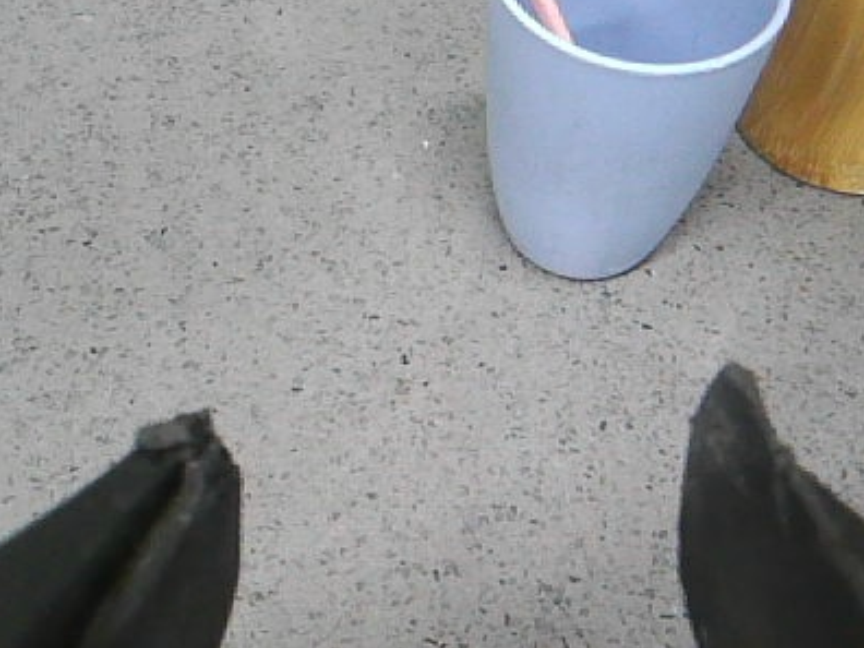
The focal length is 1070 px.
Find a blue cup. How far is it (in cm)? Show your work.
Position in the image: (609, 127)
Endpoints: (489, 14), (733, 132)
Size in pixels = √((733 - 489)² + (132 - 14)²) = 271 px
True size ≈ 7.3 cm
Distance = focal length × true size / size in pixels = 1070 × 7.3 / 271 = 28.8 cm
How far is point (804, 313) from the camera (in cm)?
34.4
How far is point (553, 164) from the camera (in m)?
0.292
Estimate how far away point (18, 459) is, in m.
0.295
